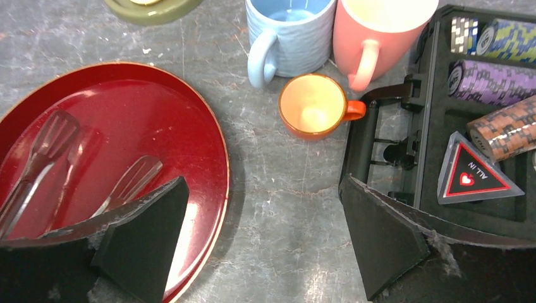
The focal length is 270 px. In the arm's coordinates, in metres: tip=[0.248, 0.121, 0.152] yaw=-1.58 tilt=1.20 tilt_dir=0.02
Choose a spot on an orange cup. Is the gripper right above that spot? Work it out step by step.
Orange cup: at (315, 105)
Where the gripper would land: (278, 210)
Gap right in the image ≈ 0.040 m
Gap up in the image ≈ 0.094 m
Image right, in the arm's axes = (cos(yaw), sin(yaw)) = (cos(-1.58), sin(-1.58)) = (-0.009, -1.000)
Image up, in the arm's axes = (-sin(yaw), cos(yaw)) = (1.000, -0.009)
Move = gap right * image right + gap up * image up = 0.040 * (-0.009, -1.000) + 0.094 * (1.000, -0.009) = (0.094, -0.041) m
Goal = tip + move = (0.248, 0.121) + (0.094, -0.041) = (0.342, 0.080) m
Length of the move = sqrt(0.094^2 + (-0.041)^2) = 0.103 m
Lined up (within 0.02 m)? 0.103 >= 0.02, so no
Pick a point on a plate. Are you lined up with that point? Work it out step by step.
Plate: at (144, 115)
Where the gripper would land: (278, 210)
Gap right in the image ≈ -0.161 m
Gap up in the image ≈ 0.116 m
Image right, in the arm's axes = (cos(yaw), sin(yaw)) = (cos(-1.58), sin(-1.58)) = (-0.009, -1.000)
Image up, in the arm's axes = (-sin(yaw), cos(yaw)) = (1.000, -0.009)
Move = gap right * image right + gap up * image up = -0.161 * (-0.009, -1.000) + 0.116 * (1.000, -0.009) = (0.117, 0.160) m
Goal = tip + move = (0.248, 0.121) + (0.117, 0.160) = (0.365, 0.281) m
Length of the move = sqrt(0.117^2 + 0.160^2) = 0.198 m
Lined up (within 0.02 m)? 0.198 >= 0.02, so no
